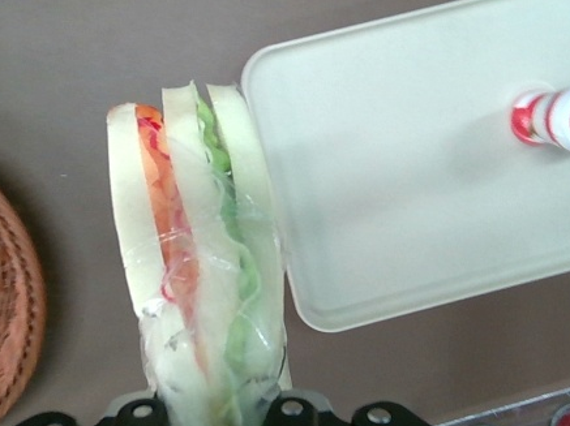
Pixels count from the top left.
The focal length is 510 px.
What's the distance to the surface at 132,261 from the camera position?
141mm or so.
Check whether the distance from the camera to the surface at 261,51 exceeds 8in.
Yes
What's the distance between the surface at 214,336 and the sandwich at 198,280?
Looks like 16mm.
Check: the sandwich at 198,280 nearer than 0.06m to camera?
No
